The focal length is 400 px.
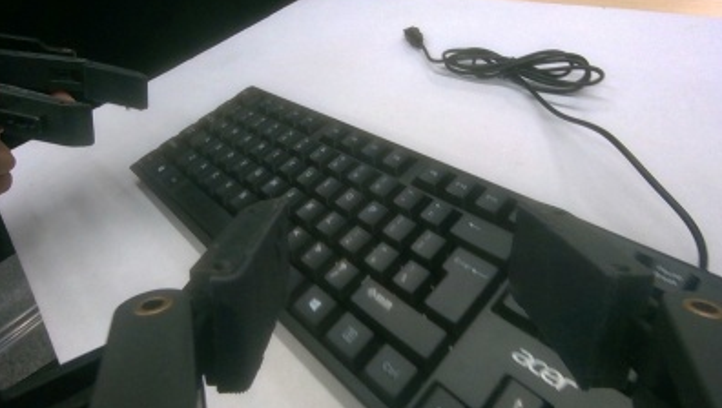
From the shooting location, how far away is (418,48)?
15.44 inches

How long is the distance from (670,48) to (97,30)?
0.59 metres

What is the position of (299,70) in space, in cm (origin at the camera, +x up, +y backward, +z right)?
(14.1, -41.4, -6.4)

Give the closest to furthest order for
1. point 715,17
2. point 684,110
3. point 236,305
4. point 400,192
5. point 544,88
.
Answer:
point 236,305 < point 400,192 < point 684,110 < point 544,88 < point 715,17

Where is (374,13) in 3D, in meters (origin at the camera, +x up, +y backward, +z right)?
(0.234, -0.482, 0.017)

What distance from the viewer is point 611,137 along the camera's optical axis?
231 millimetres

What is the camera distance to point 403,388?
0.15 metres

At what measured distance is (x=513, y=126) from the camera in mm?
276

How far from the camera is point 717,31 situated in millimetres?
303

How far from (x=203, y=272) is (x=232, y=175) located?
220mm

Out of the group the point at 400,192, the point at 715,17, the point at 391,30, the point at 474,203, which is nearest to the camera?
the point at 474,203

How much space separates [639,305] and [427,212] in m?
0.15

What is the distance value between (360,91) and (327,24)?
18.6 centimetres

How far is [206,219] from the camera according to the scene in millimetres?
250

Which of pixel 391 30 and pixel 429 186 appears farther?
pixel 391 30

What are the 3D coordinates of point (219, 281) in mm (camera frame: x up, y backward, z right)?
(-13, -65, -23)

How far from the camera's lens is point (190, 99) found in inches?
16.49

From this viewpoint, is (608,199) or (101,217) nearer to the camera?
(608,199)

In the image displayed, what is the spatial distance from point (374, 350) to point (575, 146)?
7.22 inches

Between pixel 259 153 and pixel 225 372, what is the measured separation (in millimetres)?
229

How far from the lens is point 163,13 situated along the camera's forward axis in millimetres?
512

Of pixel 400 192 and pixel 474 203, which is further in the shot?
pixel 400 192

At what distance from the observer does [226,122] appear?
323 millimetres
